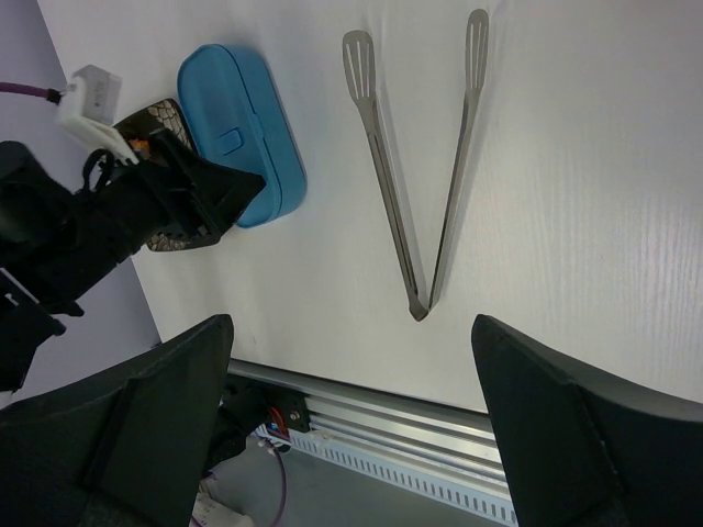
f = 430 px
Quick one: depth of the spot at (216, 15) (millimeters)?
466

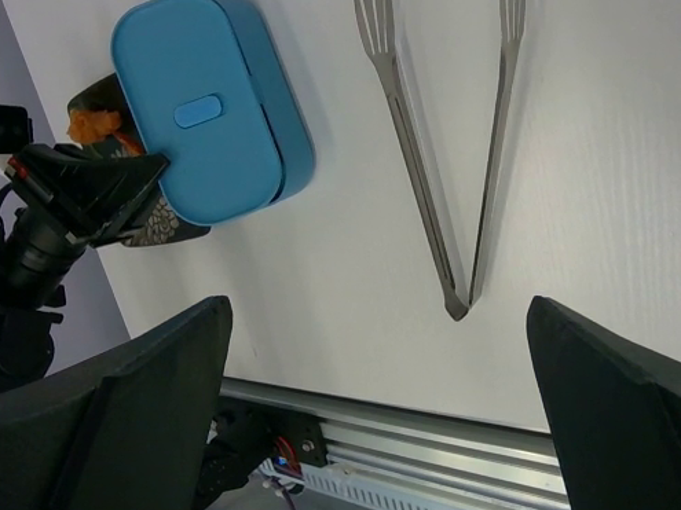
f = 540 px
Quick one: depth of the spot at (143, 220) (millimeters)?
495

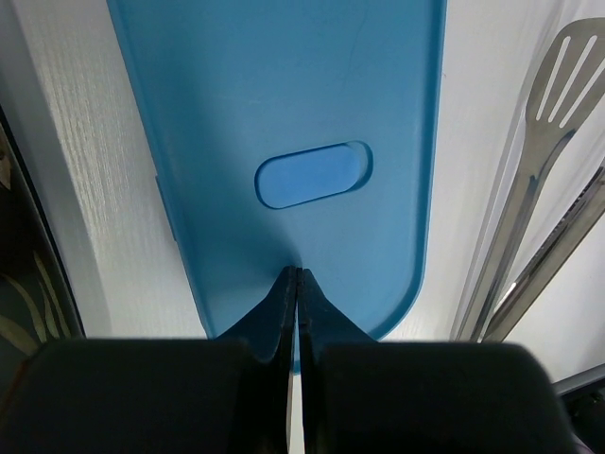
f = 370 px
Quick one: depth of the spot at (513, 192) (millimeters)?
242

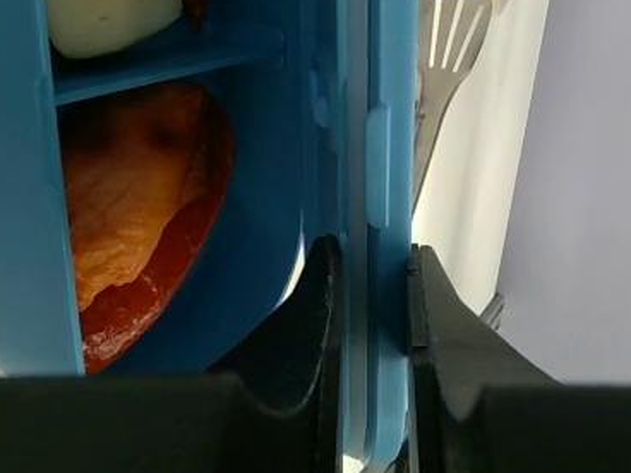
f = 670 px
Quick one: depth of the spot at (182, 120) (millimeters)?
193

